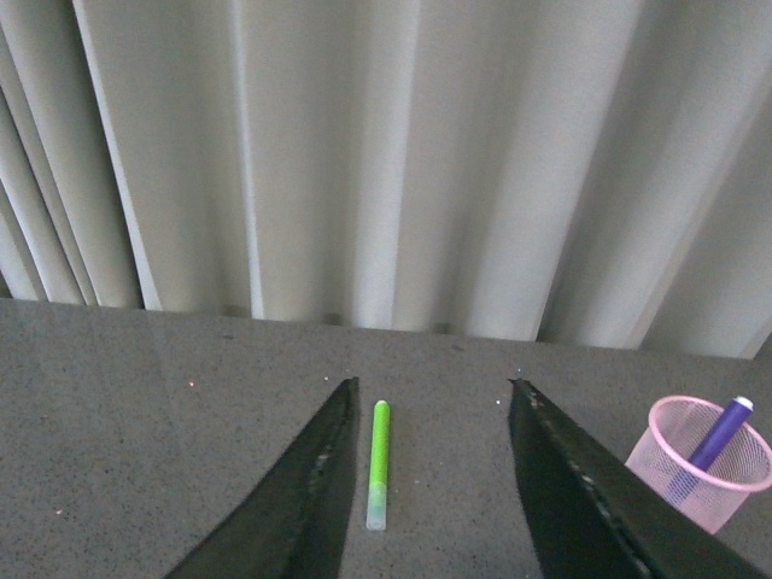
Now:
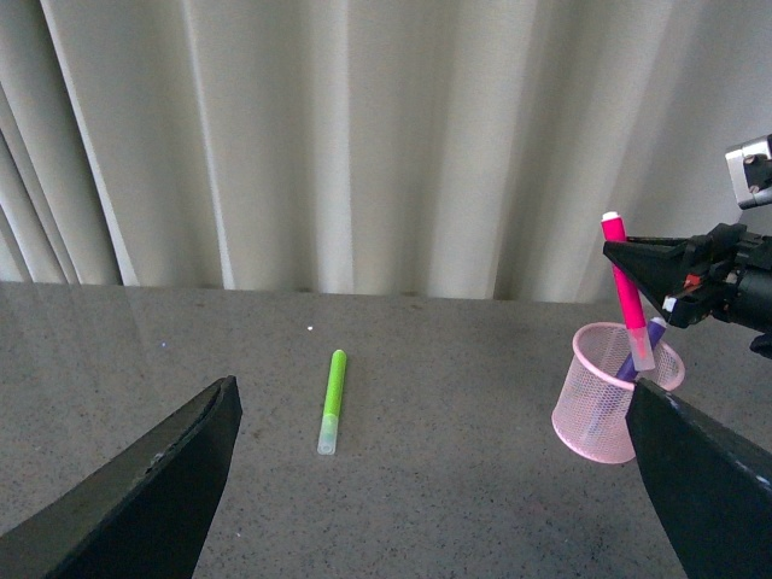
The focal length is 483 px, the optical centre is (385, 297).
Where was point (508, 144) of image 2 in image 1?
[574, 186]
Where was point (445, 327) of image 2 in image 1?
[490, 374]
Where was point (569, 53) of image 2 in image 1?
[647, 91]
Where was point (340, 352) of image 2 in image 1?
[383, 404]
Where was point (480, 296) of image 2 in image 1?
[524, 337]
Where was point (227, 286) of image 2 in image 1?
[256, 315]
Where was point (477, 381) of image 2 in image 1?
hidden
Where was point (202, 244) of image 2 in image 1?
[230, 268]
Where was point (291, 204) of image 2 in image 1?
[330, 233]
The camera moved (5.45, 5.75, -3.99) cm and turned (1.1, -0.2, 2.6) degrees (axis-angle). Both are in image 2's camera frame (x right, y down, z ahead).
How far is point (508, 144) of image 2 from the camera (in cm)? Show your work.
Match in image 1: (574, 186)
Lens distortion: small
With the camera's turn undone = (574, 186) rotated by (-1.1, 0.2, -2.6) degrees = (570, 187)
Shift in x = 570 - 508 = 62 px
Pixels from centre = 570 - 385 = 185 px
Depth = (focal length × move right - pixels from centre × move ahead) / shift = (483 × 5.45 - 185 × (-3.99)) / 62 = (2632.35 - (-738.15)) / 62 = 3370.5 / 62 = 54.4 cm
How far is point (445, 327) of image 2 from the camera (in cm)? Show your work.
Match in image 1: (490, 374)
Lens distortion: small
With the camera's turn undone = (490, 374) rotated by (-1.1, 0.2, -2.6) degrees = (496, 379)
Shift in y = 379 - 327 = 52 px
Pixels from centre = 379 - 297 = 82 px
Depth = (focal length × move down - pixels from centre × move ahead) / shift = (483 × 5.75 - 82 × (-3.99)) / 52 = (2777.25 - (-327.18)) / 52 = 3104.43 / 52 = 59.7 cm
